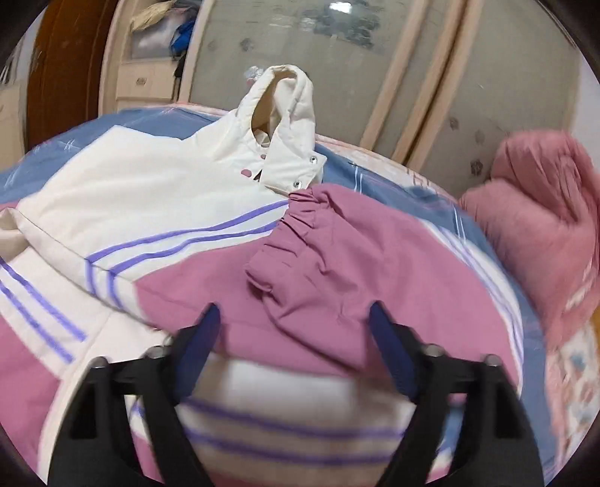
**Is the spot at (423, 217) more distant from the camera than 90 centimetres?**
No.

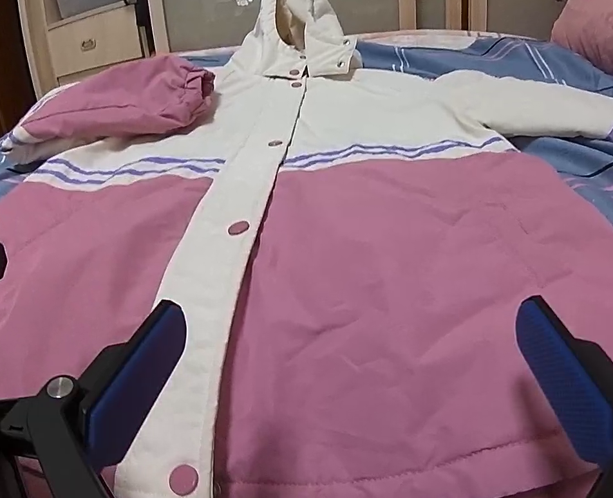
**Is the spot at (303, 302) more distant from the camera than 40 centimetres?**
No.

